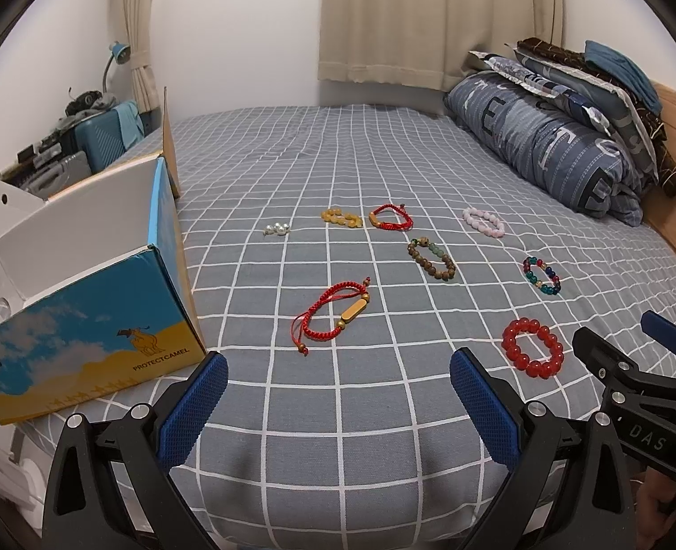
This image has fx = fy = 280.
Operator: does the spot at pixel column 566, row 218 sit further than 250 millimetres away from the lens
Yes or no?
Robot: yes
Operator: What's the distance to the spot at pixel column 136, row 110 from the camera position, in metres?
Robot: That's 0.847 metres.
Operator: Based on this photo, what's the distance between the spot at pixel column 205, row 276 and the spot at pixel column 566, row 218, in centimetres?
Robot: It's about 66.1 centimetres.
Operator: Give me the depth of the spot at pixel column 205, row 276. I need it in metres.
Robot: It's roughly 0.280 metres from the lens.
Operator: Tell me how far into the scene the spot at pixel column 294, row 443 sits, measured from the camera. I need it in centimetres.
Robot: Roughly 15.0 centimetres from the viewpoint.
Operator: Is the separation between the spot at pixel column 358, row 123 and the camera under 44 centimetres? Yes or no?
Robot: no
